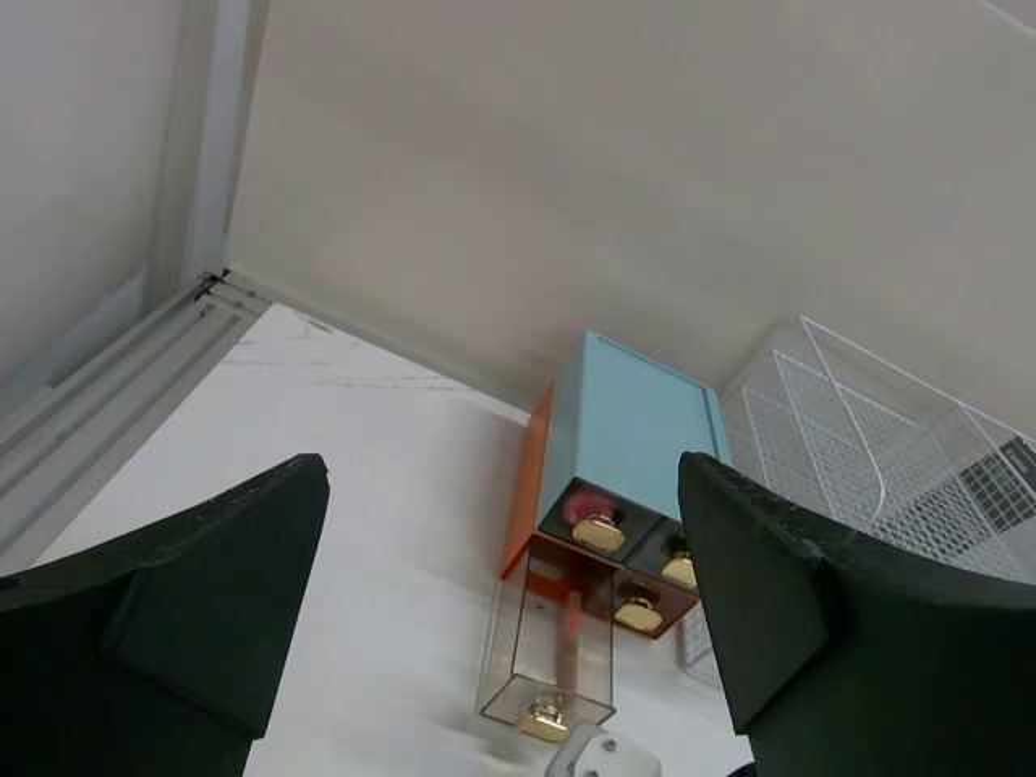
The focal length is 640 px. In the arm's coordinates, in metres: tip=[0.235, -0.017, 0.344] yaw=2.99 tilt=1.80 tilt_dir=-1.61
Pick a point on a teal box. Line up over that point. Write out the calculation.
Teal box: pixel (627, 413)
Going straight down, the gripper lands: below the image
Gap right in the image: about 0.197 m
Gap up in the image: about 0.346 m
Image right, in the arm's axes = (cos(yaw), sin(yaw)) = (cos(2.99), sin(2.99)) = (-0.989, 0.151)
Image up, in the arm's axes = (-sin(yaw), cos(yaw)) = (-0.151, -0.989)
Move = gap right * image right + gap up * image up = 0.197 * (-0.989, 0.151) + 0.346 * (-0.151, -0.989) = (-0.247, -0.312) m
New position = tip + move = (0.235, -0.017) + (-0.247, -0.312) = (-0.012, -0.329) m
Distance to move = sqrt((-0.247)^2 + (-0.312)^2) = 0.398 m
Lined up before the move (within 0.02 m)? 0.398 >= 0.02, so no
